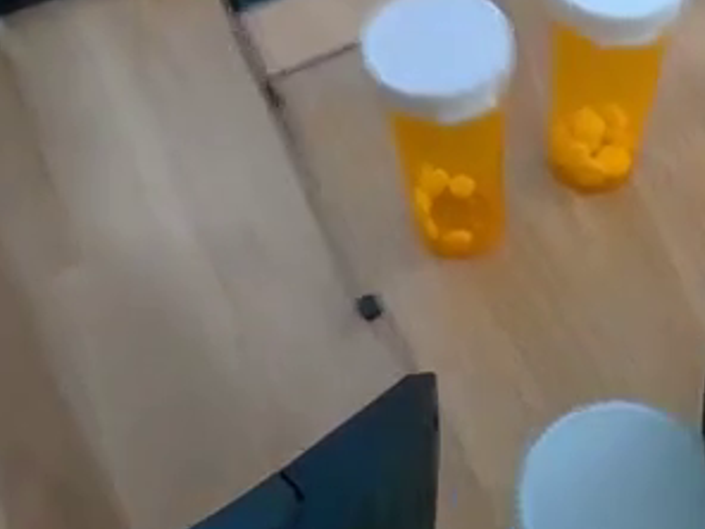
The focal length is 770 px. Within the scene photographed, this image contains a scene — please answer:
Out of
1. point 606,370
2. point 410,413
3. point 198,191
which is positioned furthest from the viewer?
point 198,191

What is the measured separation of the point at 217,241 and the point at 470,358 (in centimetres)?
22.4

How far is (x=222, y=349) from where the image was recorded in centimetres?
35.0

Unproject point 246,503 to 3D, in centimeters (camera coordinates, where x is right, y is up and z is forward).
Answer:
(-0.9, -2.1, 7.1)

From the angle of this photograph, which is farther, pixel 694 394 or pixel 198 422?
pixel 198 422

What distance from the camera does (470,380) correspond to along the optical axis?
0.17m

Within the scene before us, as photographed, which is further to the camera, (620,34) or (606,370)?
(606,370)

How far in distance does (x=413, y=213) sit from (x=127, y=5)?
0.34 metres

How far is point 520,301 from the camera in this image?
0.578 ft

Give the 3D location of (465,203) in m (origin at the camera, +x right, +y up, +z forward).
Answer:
(0.025, 0.013, 0.168)

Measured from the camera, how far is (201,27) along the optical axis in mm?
445

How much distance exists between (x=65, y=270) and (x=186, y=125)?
0.09 metres

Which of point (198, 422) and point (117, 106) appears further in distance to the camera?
point (117, 106)

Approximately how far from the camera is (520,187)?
190 millimetres

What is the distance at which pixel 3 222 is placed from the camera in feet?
1.32

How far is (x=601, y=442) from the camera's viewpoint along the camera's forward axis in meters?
0.10

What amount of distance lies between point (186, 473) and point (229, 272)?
0.296ft

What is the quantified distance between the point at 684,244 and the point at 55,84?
0.36 meters

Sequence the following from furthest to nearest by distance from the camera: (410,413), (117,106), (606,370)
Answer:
(117,106), (606,370), (410,413)

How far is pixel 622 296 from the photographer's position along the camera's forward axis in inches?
6.76

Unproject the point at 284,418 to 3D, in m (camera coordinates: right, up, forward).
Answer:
(-0.026, -0.063, 0.330)

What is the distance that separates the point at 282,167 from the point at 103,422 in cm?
14.0

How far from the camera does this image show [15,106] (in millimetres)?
437
